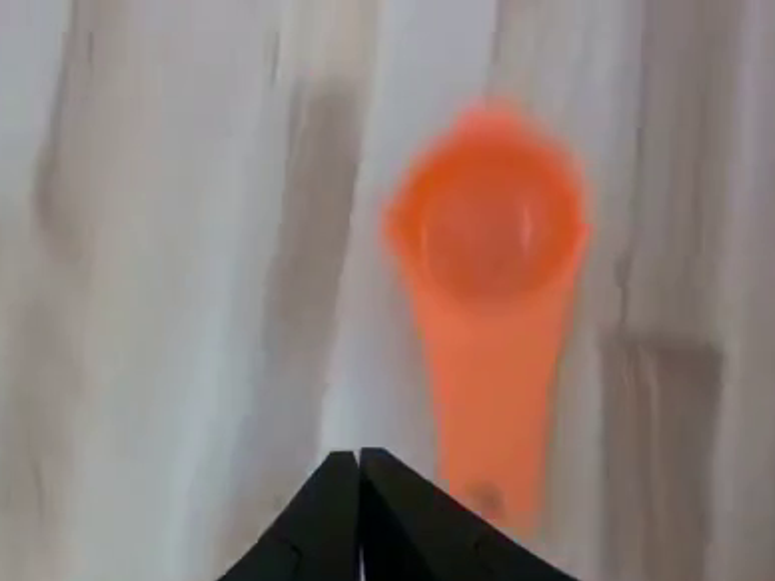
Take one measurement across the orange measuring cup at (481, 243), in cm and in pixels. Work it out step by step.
True size ~ 13.9 cm
Edges: (441, 475), (506, 107)
Apparent size = sqrt((506 - 441)**2 + (475 - 107)**2) = 374 px
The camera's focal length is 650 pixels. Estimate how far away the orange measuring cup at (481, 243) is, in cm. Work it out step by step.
Depth = focal length * true size / apparent size = 650 * 13.9 / 374 = 24.2 cm
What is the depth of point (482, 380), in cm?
22.9
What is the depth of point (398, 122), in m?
0.247
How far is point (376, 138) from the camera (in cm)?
24.8
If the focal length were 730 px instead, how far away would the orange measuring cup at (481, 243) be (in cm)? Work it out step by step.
Depth = focal length * true size / apparent size = 730 * 13.9 / 374 = 27.1 cm
